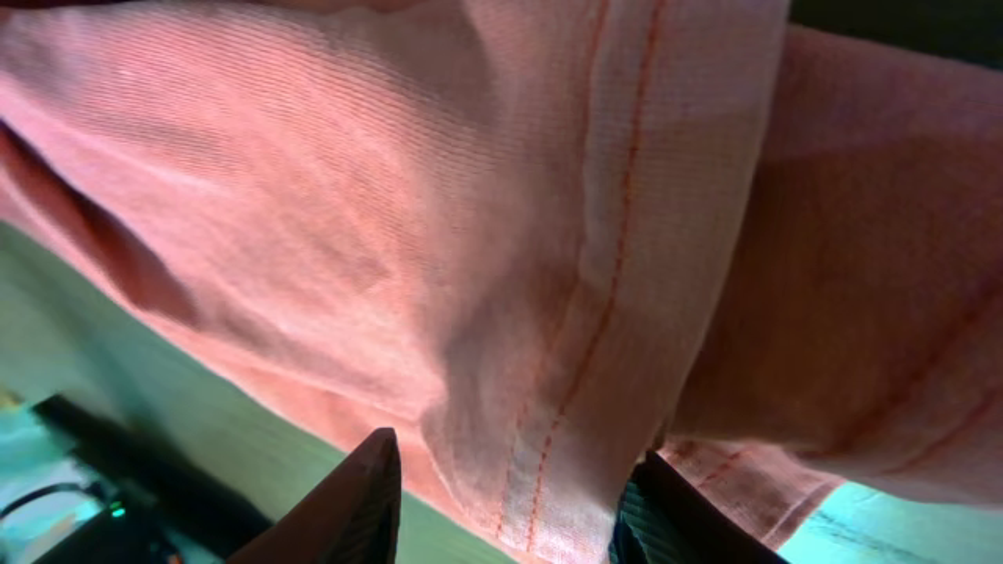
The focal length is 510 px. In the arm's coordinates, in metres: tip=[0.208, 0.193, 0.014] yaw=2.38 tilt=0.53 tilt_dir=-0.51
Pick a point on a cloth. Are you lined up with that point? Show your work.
Cloth: pixel (398, 196)
Where the gripper would land: (495, 466)
Offset right in the picture ≈ -0.021 m
Offset up in the picture ≈ 0.048 m
Picture right, in the arm's axes = (cos(yaw), sin(yaw)) = (cos(2.38), sin(2.38)) = (-0.724, 0.690)
Picture up, in the arm's axes = (-sin(yaw), cos(yaw)) = (-0.690, -0.724)
Move = offset right * picture right + offset up * picture up = -0.021 * (-0.724, 0.690) + 0.048 * (-0.690, -0.724) = (-0.018, -0.049) m
Goal = tip + move = (0.208, 0.193) + (-0.018, -0.049) = (0.190, 0.144) m
Distance to move = sqrt((-0.018)^2 + (-0.049)^2) = 0.052 m
Lined up (within 0.02 m)? 0.052 >= 0.02, so no
